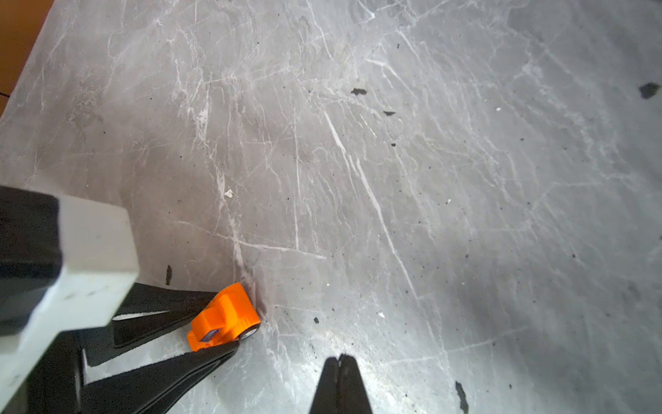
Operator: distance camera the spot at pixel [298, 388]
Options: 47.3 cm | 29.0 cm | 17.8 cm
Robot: 17.8 cm
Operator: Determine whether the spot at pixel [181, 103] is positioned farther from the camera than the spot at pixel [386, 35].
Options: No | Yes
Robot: Yes
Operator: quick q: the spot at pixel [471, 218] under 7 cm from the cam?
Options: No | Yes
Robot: No
